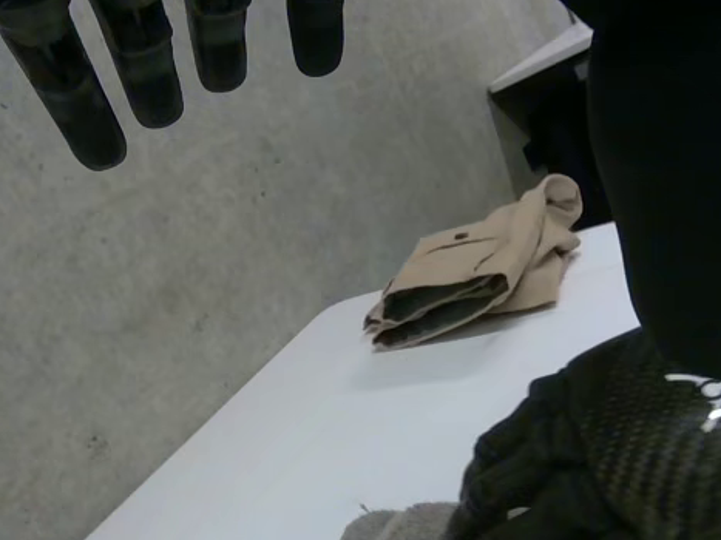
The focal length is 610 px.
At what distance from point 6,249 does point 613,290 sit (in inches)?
24.26

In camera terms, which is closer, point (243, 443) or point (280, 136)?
point (243, 443)

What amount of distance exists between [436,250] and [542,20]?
73.92 inches

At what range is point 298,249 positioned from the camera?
0.987 m

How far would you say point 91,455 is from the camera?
65.1 cm

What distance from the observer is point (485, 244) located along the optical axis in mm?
640

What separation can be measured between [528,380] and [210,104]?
2.142 ft

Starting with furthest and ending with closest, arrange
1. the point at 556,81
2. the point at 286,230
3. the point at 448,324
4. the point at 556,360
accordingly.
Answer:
the point at 556,81, the point at 286,230, the point at 448,324, the point at 556,360

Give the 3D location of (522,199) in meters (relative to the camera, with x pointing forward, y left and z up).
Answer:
(0.670, -0.176, 0.076)

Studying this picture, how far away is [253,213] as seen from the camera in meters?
0.928

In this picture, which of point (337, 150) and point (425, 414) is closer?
point (425, 414)

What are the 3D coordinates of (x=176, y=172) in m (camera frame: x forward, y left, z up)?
(0.835, 0.255, 0.136)

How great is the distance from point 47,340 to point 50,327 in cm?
1.4

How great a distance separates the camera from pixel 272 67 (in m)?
1.041

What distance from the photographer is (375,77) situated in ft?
4.218

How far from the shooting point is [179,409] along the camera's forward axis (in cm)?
74.9

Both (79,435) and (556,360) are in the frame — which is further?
(79,435)

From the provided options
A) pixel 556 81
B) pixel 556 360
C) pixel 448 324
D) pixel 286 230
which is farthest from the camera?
pixel 556 81

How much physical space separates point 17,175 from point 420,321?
478 mm

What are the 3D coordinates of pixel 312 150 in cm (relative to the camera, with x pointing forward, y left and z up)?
(107.3, 8.5, 21.0)

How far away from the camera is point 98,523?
637 mm

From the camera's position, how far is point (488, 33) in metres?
1.829

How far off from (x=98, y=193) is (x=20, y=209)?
0.098 m
